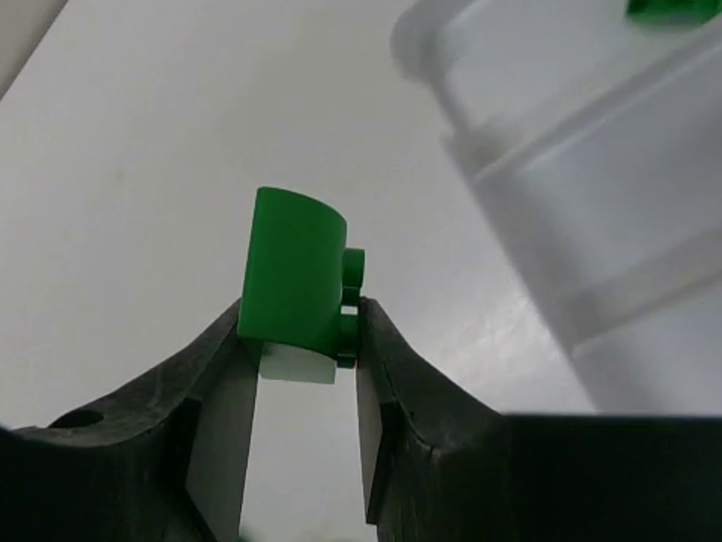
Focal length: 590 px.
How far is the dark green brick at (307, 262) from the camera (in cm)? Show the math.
Real size ~ 3.1 cm
Edge pixels: (296, 345), (316, 199)
Size in pixels = sqrt((316 - 296)**2 + (345 - 199)**2) = 147 px
Depth = focal length * real size / size in pixels = 590 * 3.1 / 147 = 12.4 cm
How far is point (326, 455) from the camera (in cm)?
33.6
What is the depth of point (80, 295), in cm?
45.7
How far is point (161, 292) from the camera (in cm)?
40.5
